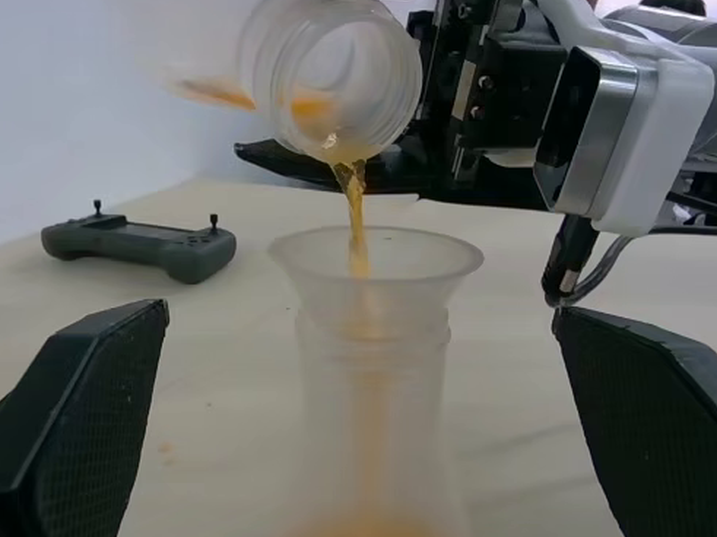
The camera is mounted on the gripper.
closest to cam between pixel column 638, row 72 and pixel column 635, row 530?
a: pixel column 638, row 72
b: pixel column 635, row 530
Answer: b
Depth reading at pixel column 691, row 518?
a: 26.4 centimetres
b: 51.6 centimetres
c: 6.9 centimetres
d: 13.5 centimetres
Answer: c
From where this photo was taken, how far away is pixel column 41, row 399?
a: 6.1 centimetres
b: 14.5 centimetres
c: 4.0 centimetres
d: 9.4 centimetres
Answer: a
